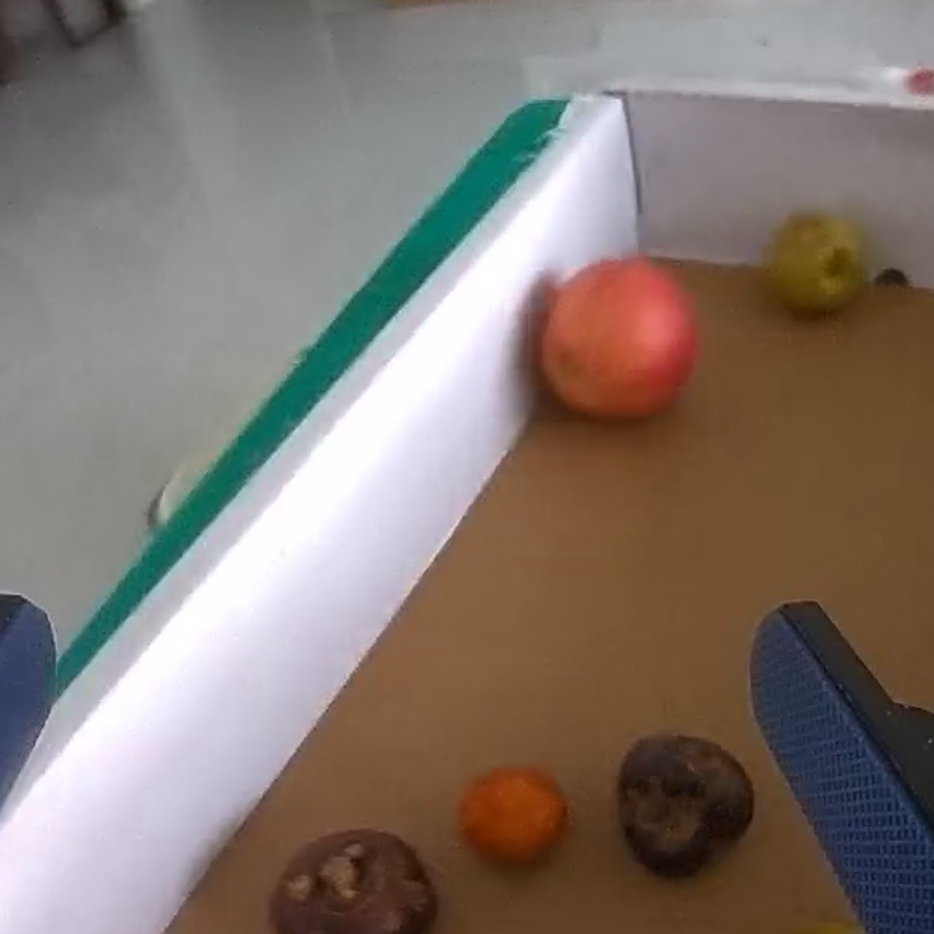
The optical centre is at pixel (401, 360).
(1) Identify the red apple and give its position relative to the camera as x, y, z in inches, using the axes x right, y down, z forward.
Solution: [3.5, -0.1, 14.3]
